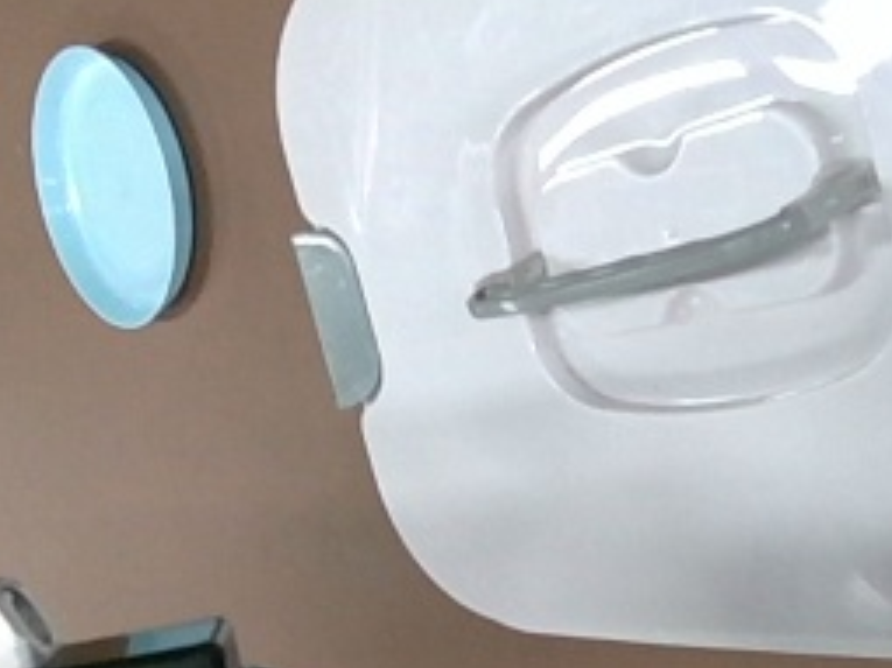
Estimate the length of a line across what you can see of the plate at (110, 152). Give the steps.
Physical size: about 18.3 cm
Opposite edges: (94, 50), (133, 327)
Size in the image = sqrt((133 - 94)^2 + (327 - 50)^2) = 280 px
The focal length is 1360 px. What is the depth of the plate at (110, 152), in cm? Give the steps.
Depth = focal length * physical size / size in the image = 1360 * 18.3 / 280 = 88.9 cm
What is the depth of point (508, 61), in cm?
39.5
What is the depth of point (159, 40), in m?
0.824
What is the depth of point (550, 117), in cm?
39.0
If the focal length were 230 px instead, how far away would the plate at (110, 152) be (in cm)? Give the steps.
Depth = focal length * physical size / size in the image = 230 * 18.3 / 280 = 15.0 cm
